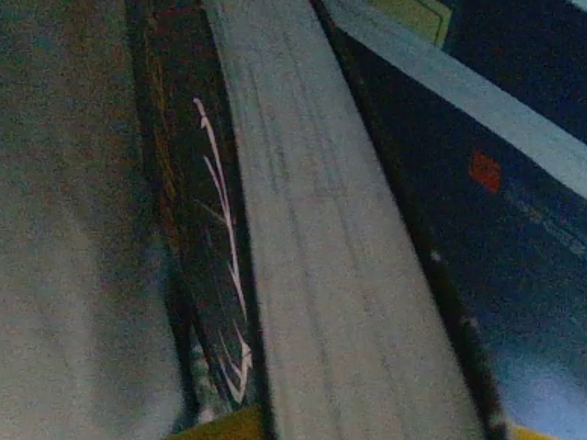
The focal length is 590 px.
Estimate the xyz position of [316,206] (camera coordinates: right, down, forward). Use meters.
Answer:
(0.003, -0.002, 0.068)

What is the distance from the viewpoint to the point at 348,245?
0.065m

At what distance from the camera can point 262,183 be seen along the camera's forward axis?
70 mm

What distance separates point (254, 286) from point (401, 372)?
1.7 cm

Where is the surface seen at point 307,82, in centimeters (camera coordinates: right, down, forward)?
(0.2, -1.9, 8.1)

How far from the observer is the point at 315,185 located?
0.070 meters

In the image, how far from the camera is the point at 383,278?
0.207ft

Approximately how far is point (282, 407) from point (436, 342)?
0.017 m

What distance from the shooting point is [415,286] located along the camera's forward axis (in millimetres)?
63

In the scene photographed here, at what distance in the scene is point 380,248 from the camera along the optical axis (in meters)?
0.065

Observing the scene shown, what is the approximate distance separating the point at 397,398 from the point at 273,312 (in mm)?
15

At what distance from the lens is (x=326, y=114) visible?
77mm

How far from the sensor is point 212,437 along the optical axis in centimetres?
7.8

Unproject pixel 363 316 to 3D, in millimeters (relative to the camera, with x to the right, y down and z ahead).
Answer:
(7, 10, 60)

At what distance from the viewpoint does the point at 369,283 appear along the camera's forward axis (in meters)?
0.063
